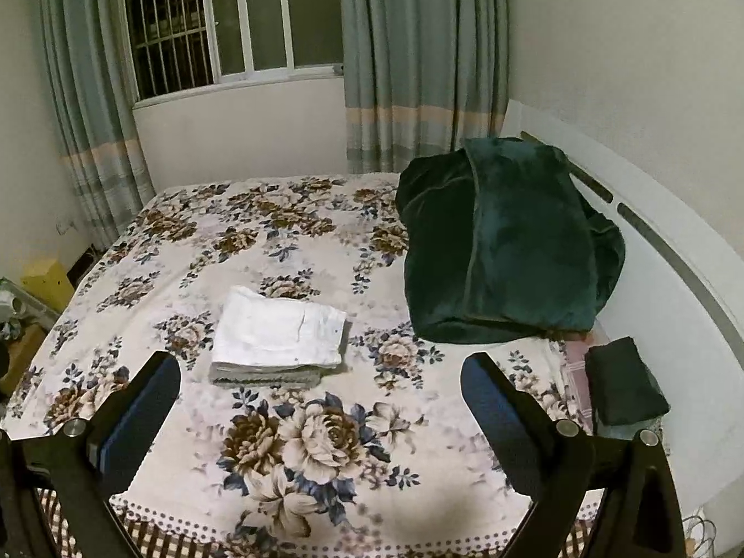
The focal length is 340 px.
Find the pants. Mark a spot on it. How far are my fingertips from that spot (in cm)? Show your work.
Where the fingertips would meet: pixel (324, 349), depth ≈ 12.9 cm
Pants: pixel (281, 327), depth ≈ 75.2 cm
Forward = object depth - fingertip depth = 75.2 - 12.9 = 62.3 cm
Right of the fingertips ≈ -9.3 cm
Down from the fingertips ≈ 12.5 cm
Distance = √(forward² + right² + down²) = √(62.3² + (-9.3)² + 12.5²) = 64.2 cm
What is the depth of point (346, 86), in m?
1.49
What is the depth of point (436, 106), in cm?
149.6
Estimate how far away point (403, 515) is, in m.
0.47
